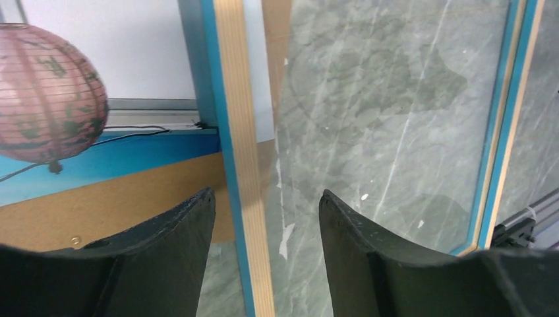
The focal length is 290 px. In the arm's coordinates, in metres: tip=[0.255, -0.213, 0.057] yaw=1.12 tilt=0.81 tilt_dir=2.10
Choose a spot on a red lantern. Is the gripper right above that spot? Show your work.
Red lantern: at (53, 96)
Spot straight below the gripper: (243, 177)
Offset right in the image: about -0.089 m
Offset up in the image: about 0.049 m
Image right, in the arm's axes = (cos(yaw), sin(yaw)) = (cos(1.12), sin(1.12)) = (0.436, 0.900)
Image up, in the arm's axes = (-sin(yaw), cos(yaw)) = (-0.900, 0.436)
Move = offset right * image right + offset up * image up = -0.089 * (0.436, 0.900) + 0.049 * (-0.900, 0.436) = (-0.083, -0.059) m
New position = tip + move = (0.255, -0.213) + (-0.083, -0.059) = (0.172, -0.272) m
Distance to move = sqrt((-0.083)^2 + (-0.059)^2) = 0.102 m
Lined up (within 0.02 m)? 0.102 >= 0.02, so no
